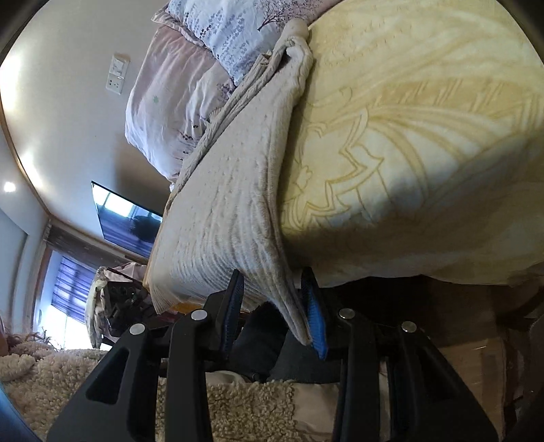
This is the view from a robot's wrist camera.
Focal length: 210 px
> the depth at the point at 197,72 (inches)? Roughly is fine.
17 in
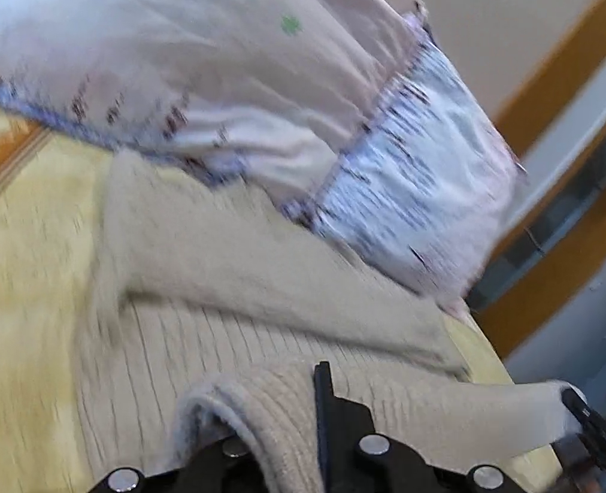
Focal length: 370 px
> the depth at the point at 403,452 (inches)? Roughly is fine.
3 in
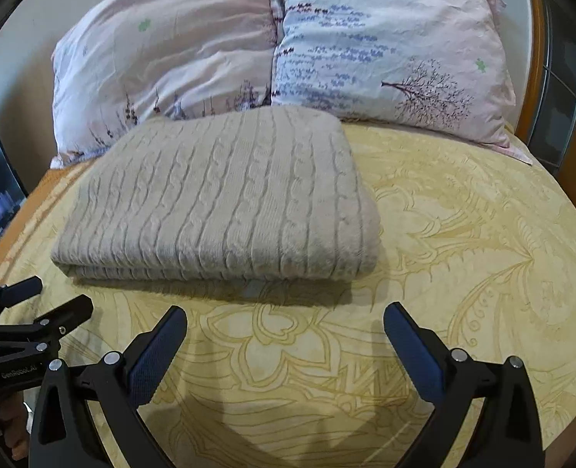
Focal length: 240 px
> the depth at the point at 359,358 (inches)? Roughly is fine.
4 in
